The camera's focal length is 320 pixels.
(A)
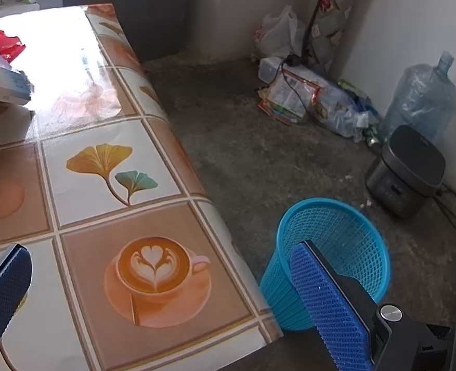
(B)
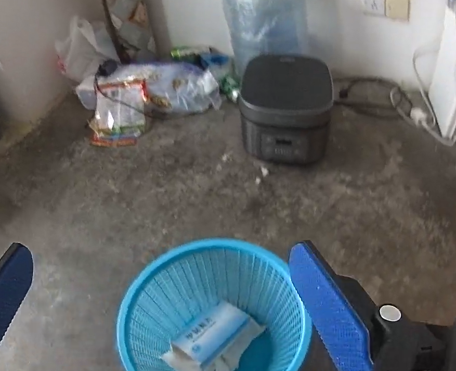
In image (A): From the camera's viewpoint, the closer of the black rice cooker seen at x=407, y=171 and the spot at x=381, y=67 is the black rice cooker seen at x=407, y=171.
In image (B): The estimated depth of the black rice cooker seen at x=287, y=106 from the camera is 70.6 cm.
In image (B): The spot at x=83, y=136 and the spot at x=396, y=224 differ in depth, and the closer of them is the spot at x=396, y=224.
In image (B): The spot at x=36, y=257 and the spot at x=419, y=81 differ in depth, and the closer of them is the spot at x=36, y=257.
